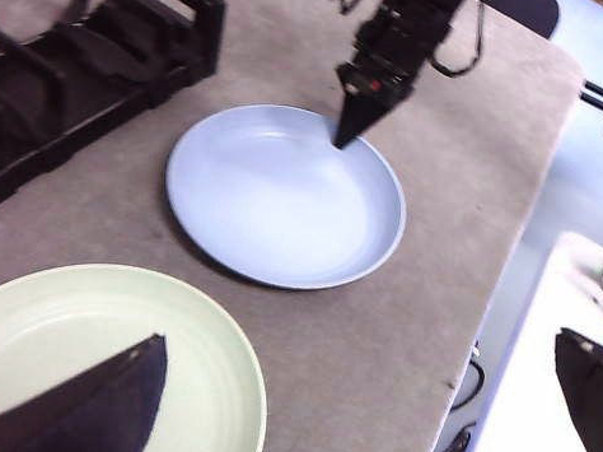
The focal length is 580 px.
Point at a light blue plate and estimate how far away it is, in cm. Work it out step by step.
Pixel: (297, 213)
Opposite edges: (178, 143), (392, 250)
Apparent span = √((392 - 178)² + (250 - 143)²) = 239 px
Physical span ≈ 20.2 cm
Depth = focal length · physical span / apparent span = 580 · 20.2 / 239 = 49.0 cm
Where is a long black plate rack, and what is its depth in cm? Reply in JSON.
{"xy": [26, 105], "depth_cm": 46.5}
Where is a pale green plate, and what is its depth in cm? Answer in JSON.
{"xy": [42, 327], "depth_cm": 36.6}
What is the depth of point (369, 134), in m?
0.603
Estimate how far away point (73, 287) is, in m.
0.377
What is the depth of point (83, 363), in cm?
36.3
